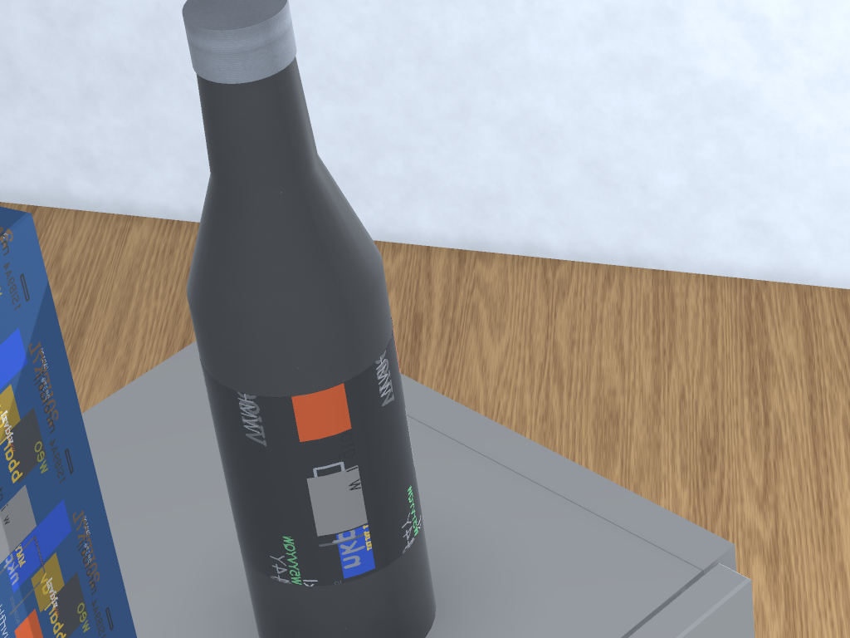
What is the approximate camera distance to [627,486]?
11.021 ft

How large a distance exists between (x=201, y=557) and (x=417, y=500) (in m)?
0.104

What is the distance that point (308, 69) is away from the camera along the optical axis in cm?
376.6

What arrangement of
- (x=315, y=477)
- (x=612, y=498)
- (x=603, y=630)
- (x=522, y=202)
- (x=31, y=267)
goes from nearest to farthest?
1. (x=31, y=267)
2. (x=315, y=477)
3. (x=603, y=630)
4. (x=612, y=498)
5. (x=522, y=202)

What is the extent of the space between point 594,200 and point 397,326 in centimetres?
34.7

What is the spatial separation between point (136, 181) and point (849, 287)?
1146mm

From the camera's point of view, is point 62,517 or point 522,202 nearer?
point 62,517

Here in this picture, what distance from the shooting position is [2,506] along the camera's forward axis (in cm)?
68.4

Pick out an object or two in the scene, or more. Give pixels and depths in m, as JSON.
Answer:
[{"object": "bottle", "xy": [299, 352], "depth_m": 0.740}]

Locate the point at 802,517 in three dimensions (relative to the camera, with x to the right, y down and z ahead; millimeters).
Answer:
(489, 258, 3265)

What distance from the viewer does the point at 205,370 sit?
765 millimetres

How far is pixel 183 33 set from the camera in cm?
380.7

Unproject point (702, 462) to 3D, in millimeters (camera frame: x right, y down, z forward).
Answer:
(373, 192, 3381)

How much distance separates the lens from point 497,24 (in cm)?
360.2

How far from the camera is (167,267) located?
392.3cm

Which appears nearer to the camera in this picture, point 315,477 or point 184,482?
point 315,477

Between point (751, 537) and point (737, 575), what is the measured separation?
244.3 centimetres

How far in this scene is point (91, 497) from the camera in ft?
2.366
